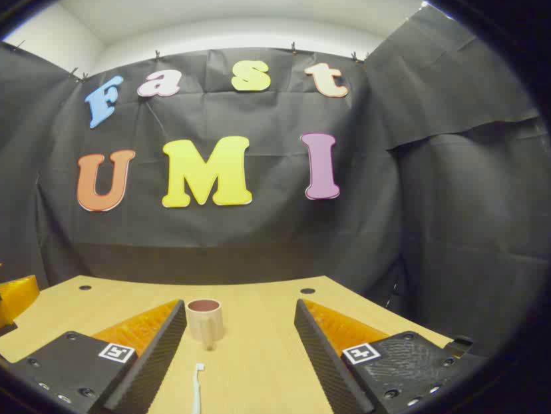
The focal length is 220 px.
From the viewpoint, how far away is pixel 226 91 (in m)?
0.860

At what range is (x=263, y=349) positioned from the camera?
350mm

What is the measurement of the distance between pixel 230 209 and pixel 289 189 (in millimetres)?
237

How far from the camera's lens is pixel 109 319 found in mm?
353

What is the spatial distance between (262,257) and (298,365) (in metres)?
0.516

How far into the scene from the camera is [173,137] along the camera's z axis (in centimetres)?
78.1

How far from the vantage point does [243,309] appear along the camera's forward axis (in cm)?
53.9

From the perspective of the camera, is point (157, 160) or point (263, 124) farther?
point (263, 124)

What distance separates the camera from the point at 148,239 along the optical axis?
0.700 meters

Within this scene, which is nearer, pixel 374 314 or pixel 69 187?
pixel 374 314

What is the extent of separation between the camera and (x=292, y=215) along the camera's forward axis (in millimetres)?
805

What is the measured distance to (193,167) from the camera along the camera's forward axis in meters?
0.776

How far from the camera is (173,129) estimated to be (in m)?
0.785

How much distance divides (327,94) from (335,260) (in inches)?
34.57

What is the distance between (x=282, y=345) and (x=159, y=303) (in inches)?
15.85

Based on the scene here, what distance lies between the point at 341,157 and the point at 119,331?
90.8cm

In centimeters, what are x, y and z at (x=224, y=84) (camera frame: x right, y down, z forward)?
(-22.1, -68.5, 86.2)

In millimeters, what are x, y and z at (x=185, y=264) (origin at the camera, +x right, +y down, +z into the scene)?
(-333, 246, 722)

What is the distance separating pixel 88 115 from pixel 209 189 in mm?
855

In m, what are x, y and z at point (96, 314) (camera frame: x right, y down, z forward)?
(-0.479, 0.344, 0.356)
